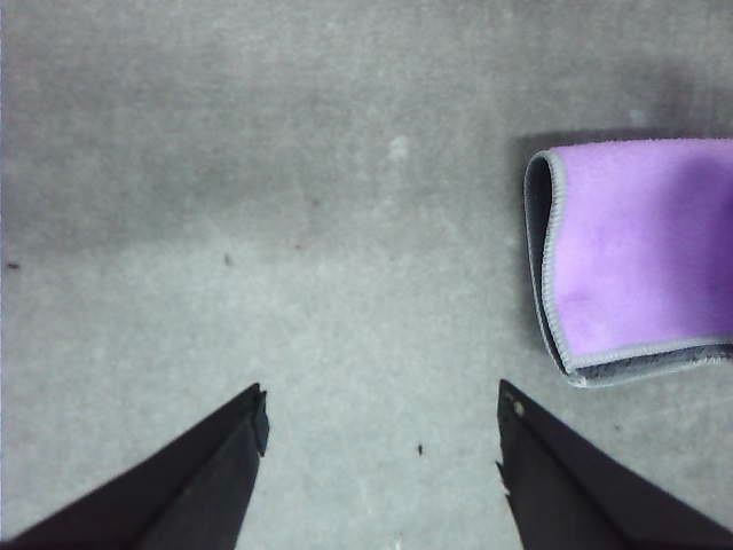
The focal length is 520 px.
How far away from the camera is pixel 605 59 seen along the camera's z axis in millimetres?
254

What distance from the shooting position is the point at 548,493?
9.5 cm

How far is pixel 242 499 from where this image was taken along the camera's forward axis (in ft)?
0.351

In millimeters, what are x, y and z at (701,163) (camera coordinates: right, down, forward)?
(154, -53, 252)

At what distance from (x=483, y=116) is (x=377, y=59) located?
55 mm

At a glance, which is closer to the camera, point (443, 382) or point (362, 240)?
point (362, 240)

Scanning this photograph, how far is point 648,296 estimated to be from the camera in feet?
0.870

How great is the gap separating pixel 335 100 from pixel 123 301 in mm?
117

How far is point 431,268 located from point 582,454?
0.151 meters

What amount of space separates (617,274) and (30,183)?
0.835 ft

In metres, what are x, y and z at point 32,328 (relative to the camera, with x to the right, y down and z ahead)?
(-0.129, 0.020, 0.194)

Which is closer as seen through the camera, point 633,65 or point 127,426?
point 127,426

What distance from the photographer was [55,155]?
0.623 ft

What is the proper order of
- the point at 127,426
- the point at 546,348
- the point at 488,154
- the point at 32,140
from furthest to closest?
the point at 546,348
the point at 488,154
the point at 127,426
the point at 32,140

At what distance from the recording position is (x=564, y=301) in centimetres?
24.1

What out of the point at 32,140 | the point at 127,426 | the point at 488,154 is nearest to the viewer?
the point at 32,140

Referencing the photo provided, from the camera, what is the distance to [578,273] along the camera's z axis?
0.806 feet

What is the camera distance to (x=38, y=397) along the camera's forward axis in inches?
7.75

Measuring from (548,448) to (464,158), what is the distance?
0.546 ft

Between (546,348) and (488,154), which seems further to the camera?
(546,348)

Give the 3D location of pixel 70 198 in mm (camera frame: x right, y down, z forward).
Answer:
(-115, -28, 193)

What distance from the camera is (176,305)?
20.8 cm

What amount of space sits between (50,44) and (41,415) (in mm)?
137
